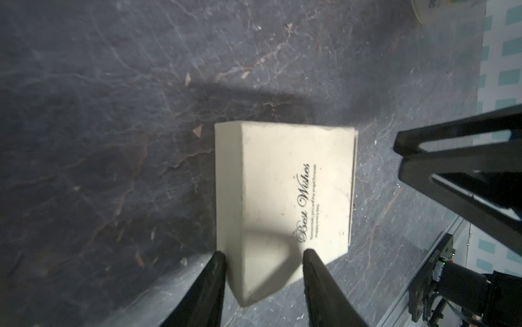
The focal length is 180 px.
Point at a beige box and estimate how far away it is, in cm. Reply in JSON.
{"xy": [285, 167], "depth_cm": 8.7}
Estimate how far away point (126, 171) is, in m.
0.083
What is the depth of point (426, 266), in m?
0.331
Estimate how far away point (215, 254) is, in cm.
8.9
